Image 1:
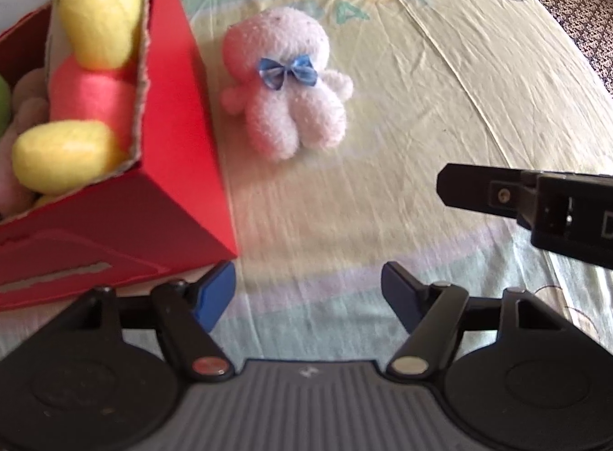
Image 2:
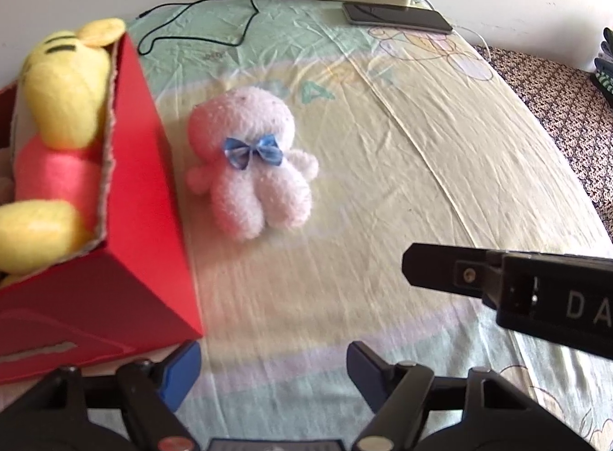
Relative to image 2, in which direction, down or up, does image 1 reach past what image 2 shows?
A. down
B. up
A
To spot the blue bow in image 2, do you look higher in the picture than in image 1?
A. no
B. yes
A
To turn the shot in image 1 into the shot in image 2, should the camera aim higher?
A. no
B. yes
B
